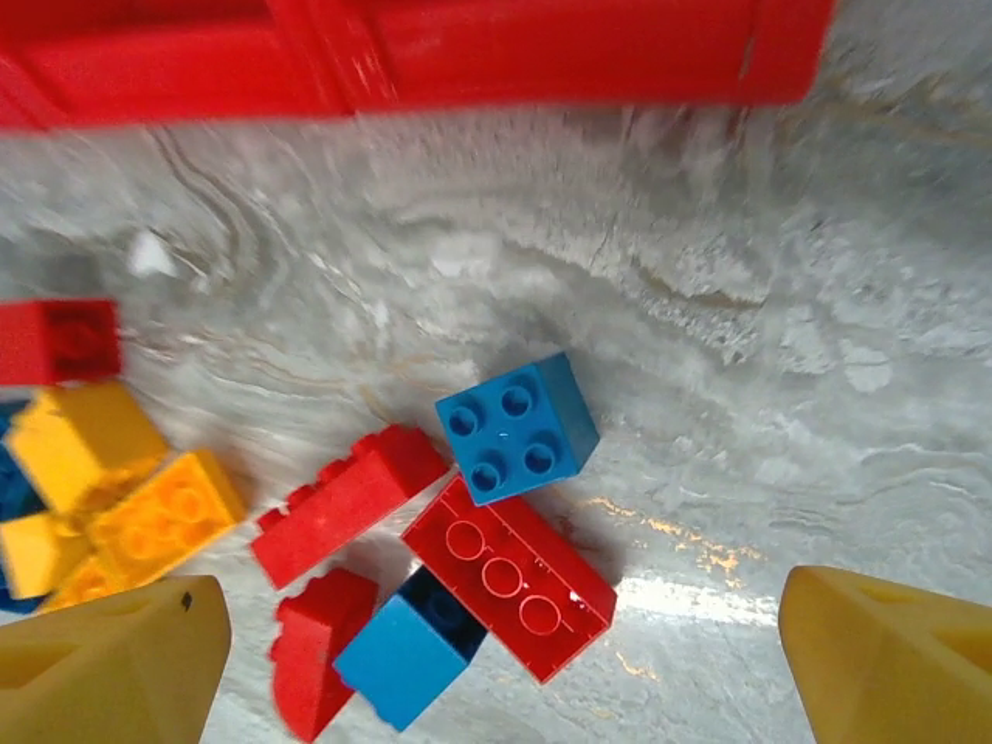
Input: how far in front of the tool tip is the blue brick near (521, 433), along the approach
Output: 2.8 inches
Input: How far left or right of the fingertips is the blue brick near (521, 433)?
Output: right: 0.2 inches
